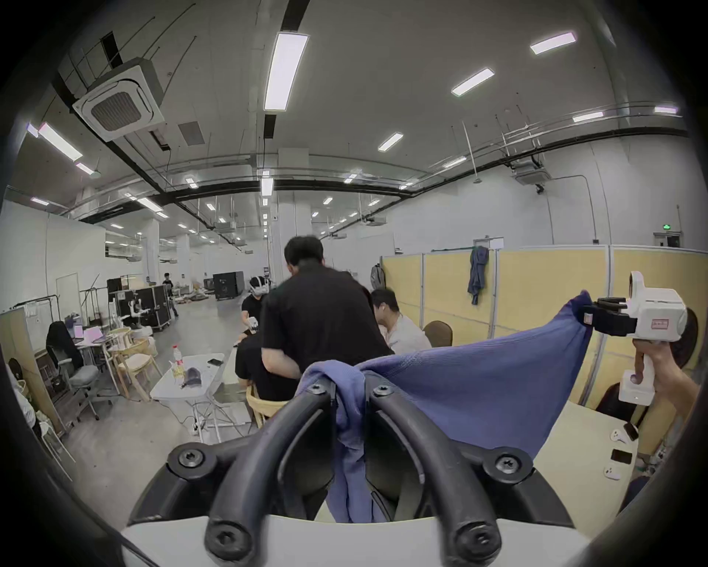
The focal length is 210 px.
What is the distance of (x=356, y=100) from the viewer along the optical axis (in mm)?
3723

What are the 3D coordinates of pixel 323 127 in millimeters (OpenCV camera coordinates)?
(-865, -4395, 4779)

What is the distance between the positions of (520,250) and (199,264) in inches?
340.09

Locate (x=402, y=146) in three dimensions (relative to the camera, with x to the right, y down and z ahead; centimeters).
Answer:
(162.8, -469.6, 600.8)

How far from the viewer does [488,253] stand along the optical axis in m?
1.59

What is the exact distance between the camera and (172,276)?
5642 mm

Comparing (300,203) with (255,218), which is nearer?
(300,203)

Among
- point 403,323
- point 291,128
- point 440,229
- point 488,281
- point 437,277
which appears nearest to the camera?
point 403,323

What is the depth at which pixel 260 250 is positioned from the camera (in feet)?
23.81

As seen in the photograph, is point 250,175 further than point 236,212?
No

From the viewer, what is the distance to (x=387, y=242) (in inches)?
131.22

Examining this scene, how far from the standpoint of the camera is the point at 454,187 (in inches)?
269.85

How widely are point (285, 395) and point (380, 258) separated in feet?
8.80

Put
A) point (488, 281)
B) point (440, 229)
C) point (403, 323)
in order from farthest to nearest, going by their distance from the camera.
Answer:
point (440, 229) → point (488, 281) → point (403, 323)

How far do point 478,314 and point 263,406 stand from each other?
1849 mm

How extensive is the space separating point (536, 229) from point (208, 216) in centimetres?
1114.1

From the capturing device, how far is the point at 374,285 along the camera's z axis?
10.561ft

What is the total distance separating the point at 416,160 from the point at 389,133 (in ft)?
7.08

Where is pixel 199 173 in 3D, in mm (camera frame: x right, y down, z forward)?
(-4316, -3100, 4264)

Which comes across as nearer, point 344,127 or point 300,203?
point 344,127

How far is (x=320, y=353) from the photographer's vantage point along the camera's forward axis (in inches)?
26.97

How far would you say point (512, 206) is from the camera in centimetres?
537.4

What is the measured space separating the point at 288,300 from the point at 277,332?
12.3cm
